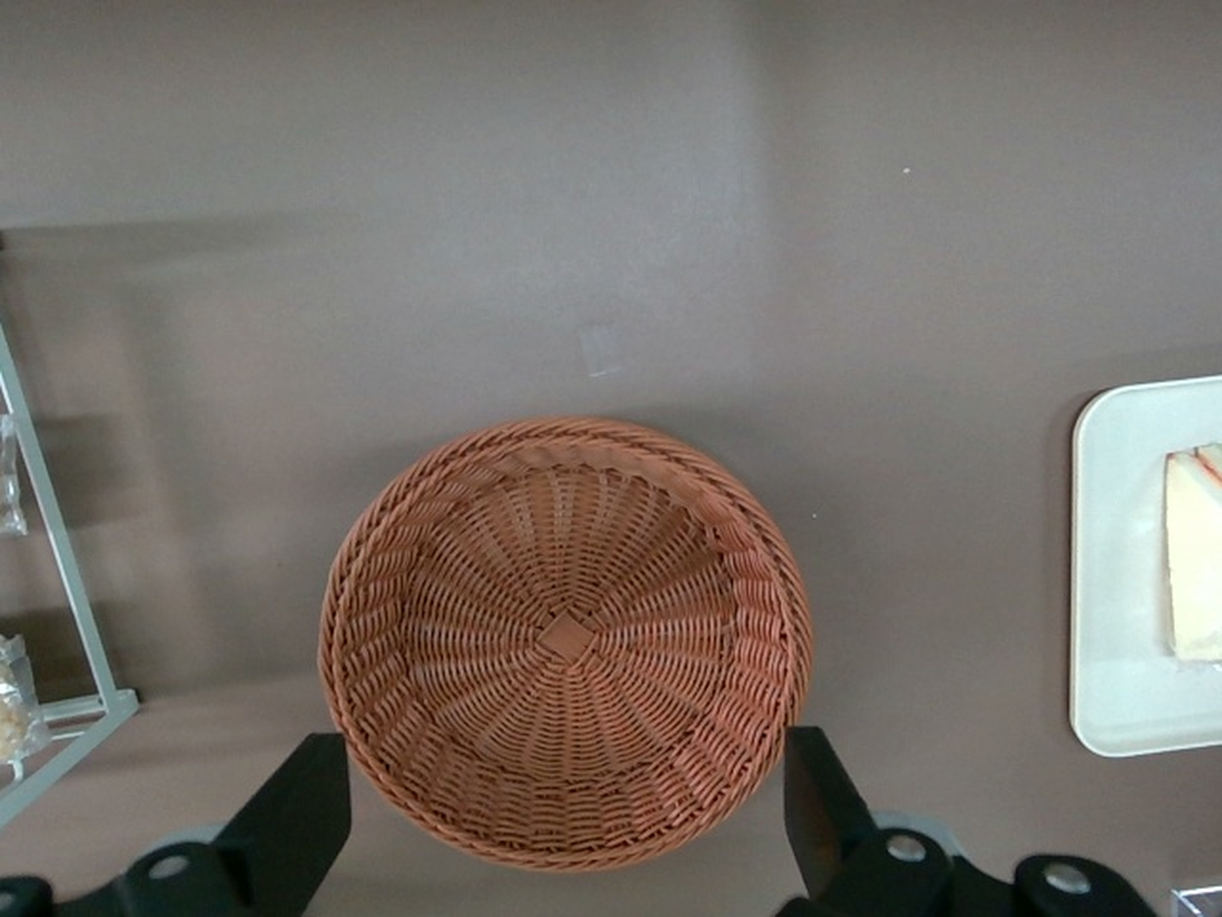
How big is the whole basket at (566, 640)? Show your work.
Actual span ≈ 29.3 cm
Edge pixels: (321, 644), (810, 644)
Span in pixels = 810 - 321 = 489 px
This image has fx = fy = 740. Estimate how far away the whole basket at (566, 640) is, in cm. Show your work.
Distance from the camera = focal length * actual span / span in pixels = 740 * 29.3 / 489 = 44.3 cm
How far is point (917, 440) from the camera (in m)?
0.486
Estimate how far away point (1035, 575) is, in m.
0.507
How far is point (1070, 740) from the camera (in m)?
0.533
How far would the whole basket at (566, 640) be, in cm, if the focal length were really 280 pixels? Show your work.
Distance from the camera = focal length * actual span / span in pixels = 280 * 29.3 / 489 = 16.8 cm
